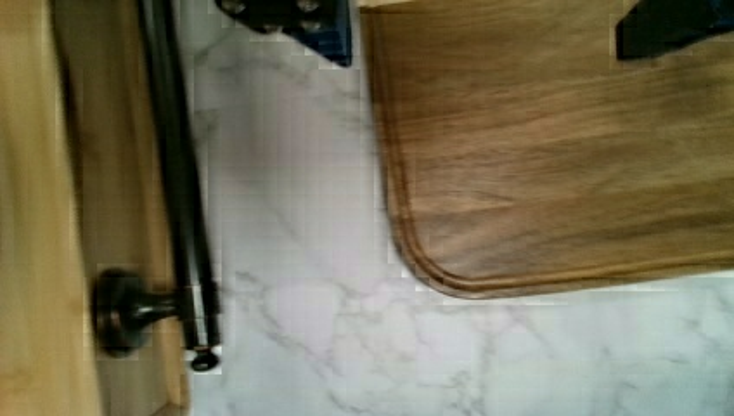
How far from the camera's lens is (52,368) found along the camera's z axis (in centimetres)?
26.3

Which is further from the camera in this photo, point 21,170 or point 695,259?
point 695,259

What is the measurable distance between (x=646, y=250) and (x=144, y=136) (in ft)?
1.207

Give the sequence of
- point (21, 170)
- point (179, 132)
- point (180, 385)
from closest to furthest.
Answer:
point (21, 170) < point (179, 132) < point (180, 385)

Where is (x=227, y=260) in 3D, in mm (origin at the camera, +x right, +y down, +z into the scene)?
(-110, 44, 398)

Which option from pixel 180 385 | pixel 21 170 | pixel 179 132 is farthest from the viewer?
pixel 180 385

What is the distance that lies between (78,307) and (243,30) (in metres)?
0.240

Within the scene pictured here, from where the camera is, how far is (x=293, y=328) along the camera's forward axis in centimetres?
39.4

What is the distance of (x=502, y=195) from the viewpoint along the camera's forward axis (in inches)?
15.21

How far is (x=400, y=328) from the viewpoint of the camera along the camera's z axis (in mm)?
393

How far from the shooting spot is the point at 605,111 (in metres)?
0.391

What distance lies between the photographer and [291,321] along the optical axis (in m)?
0.394

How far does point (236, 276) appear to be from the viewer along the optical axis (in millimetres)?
397

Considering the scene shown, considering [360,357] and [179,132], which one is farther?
[360,357]

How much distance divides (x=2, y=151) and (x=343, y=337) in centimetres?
24.1

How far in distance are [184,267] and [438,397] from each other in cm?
20.5

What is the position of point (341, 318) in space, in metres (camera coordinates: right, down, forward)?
(-0.025, 0.085, 0.394)

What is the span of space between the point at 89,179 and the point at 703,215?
1.336 ft

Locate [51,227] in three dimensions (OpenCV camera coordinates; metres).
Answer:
(-0.163, 0.013, 0.269)

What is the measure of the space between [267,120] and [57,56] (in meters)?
0.151

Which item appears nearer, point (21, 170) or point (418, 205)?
point (21, 170)

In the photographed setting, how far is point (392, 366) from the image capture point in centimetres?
39.1

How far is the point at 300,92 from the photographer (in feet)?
1.336
